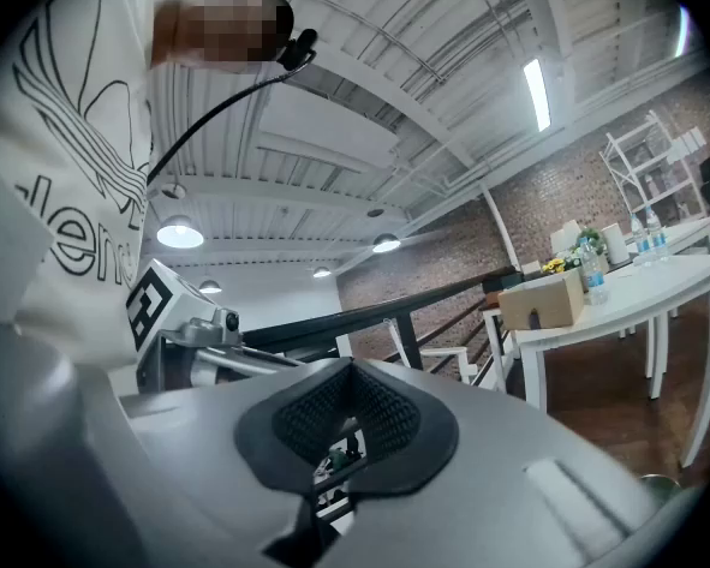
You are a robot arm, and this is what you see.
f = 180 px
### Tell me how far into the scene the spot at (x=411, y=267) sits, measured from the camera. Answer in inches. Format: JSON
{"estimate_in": 165.4}

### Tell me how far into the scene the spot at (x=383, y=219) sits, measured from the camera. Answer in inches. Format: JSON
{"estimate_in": 163.1}

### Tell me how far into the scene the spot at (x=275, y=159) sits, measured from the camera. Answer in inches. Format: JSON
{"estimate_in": 76.9}

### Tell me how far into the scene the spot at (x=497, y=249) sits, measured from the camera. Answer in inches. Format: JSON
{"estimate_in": 105.7}

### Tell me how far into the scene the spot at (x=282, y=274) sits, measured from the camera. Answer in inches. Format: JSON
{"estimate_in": 214.0}

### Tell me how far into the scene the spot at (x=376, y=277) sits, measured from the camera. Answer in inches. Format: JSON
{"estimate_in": 202.2}

